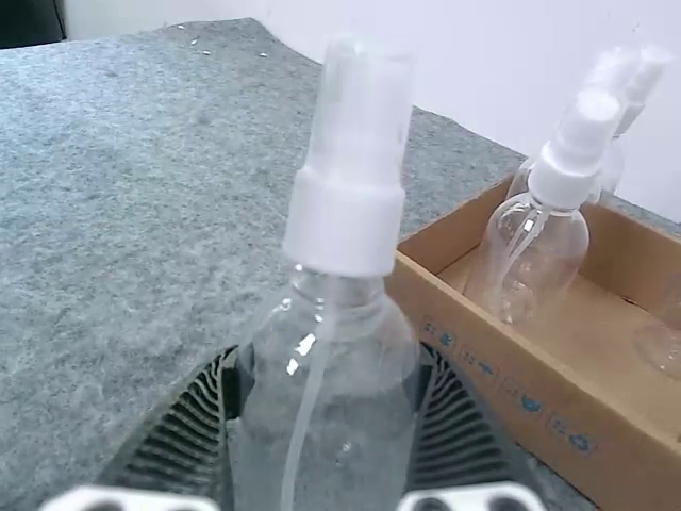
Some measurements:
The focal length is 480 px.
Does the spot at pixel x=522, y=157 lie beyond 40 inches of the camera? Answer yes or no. No
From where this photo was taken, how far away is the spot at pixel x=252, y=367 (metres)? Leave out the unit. 0.111
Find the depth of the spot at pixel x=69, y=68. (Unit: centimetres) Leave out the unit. 50.4
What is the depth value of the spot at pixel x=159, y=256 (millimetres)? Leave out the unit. 299
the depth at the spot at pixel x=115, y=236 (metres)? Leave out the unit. 0.311
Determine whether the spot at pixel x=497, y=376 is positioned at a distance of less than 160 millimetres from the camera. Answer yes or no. No
